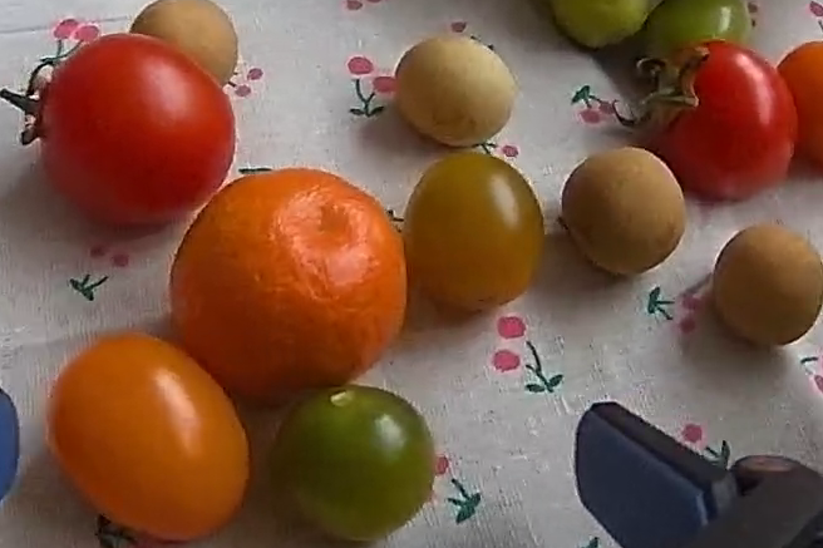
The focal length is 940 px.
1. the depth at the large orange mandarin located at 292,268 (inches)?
6.1 inches
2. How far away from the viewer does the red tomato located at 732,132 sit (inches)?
7.8 inches
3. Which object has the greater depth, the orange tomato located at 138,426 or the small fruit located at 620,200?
The small fruit
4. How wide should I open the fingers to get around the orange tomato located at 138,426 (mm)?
37 millimetres
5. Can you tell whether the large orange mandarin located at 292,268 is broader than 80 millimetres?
No
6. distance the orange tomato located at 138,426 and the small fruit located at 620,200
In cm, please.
10.5 centimetres
